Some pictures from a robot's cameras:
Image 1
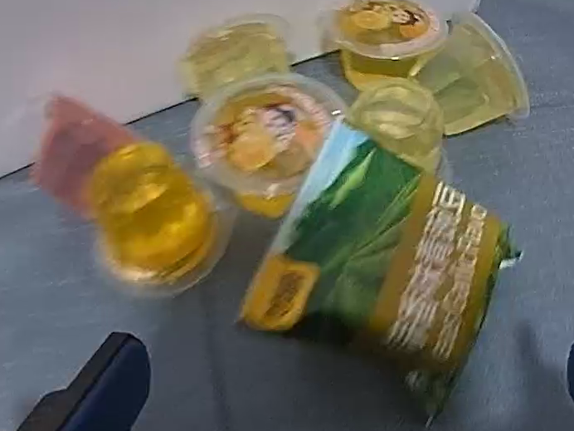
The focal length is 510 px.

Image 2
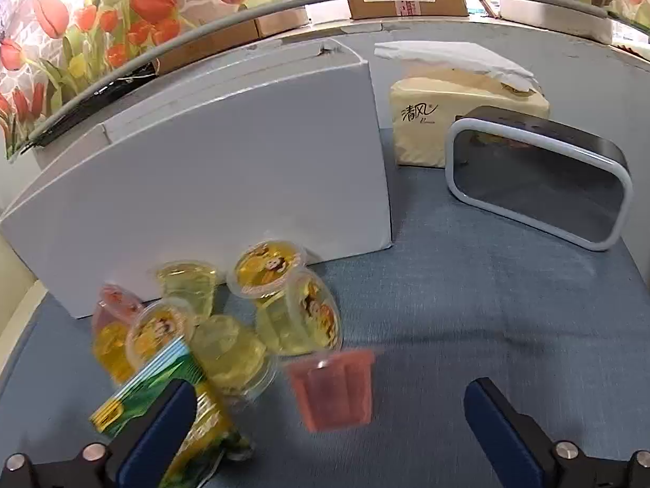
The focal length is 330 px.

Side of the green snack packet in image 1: right.
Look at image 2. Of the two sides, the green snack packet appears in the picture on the left.
